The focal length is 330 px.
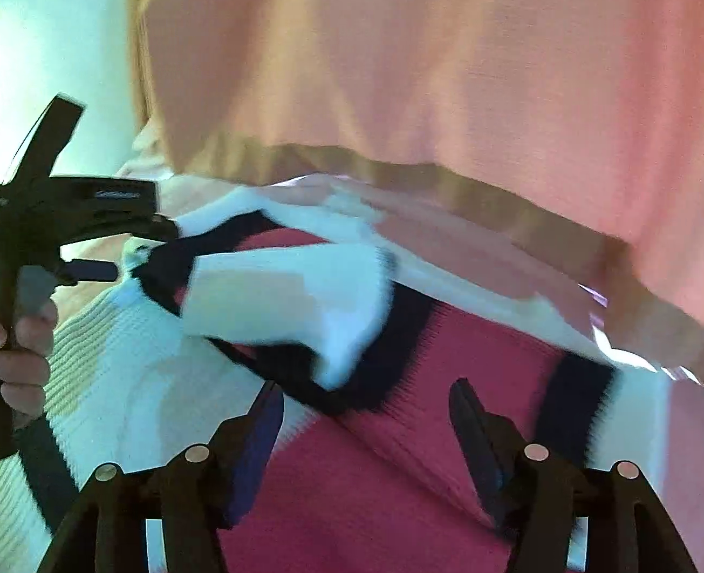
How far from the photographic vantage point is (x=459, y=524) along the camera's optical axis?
0.130 meters

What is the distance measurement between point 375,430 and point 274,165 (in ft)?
1.154

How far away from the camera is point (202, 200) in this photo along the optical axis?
0.375 meters

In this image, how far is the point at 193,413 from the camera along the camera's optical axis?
0.547ft

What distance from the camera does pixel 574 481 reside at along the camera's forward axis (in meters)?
0.060

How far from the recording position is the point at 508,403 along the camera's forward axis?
19.4cm

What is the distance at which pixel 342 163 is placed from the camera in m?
0.379

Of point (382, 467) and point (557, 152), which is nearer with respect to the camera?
point (382, 467)

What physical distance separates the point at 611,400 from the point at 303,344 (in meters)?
0.239

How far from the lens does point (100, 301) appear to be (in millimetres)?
222

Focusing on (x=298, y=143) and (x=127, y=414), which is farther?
(x=298, y=143)

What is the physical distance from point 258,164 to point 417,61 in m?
0.241

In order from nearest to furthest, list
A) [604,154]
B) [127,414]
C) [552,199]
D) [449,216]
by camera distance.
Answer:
[127,414] → [604,154] → [552,199] → [449,216]

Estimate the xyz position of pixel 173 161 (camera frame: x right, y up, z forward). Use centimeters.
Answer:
(-26.1, 18.5, 41.3)

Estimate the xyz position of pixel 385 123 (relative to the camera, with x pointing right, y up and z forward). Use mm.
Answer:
(34, 172, 323)

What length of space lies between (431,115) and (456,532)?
13.48 inches

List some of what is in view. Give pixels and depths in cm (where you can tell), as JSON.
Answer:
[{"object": "red panel", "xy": [365, 525], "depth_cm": 13.0}, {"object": "tan edge band", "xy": [473, 190]}, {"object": "salmon-pink sheet", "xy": [446, 49], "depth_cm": 25.1}, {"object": "folded white sleeve", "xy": [300, 292]}]

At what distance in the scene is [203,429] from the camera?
0.159m
